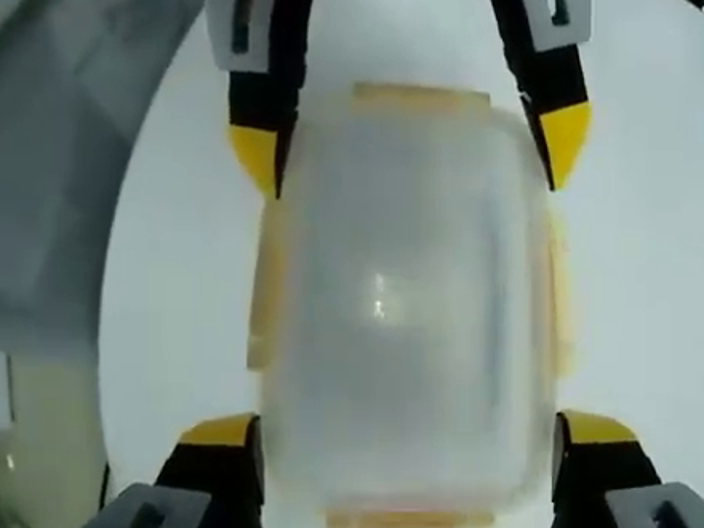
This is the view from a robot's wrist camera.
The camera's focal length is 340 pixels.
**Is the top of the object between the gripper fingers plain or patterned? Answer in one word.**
Plain

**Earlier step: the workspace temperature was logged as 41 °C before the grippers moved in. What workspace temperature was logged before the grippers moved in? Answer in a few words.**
41 °C

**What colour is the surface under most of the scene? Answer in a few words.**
A white surface

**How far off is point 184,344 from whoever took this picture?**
19.0 cm

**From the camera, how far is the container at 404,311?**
14.5 cm

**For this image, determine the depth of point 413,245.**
15.5 cm

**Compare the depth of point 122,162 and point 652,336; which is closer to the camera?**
point 652,336

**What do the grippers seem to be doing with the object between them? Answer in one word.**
Grasping

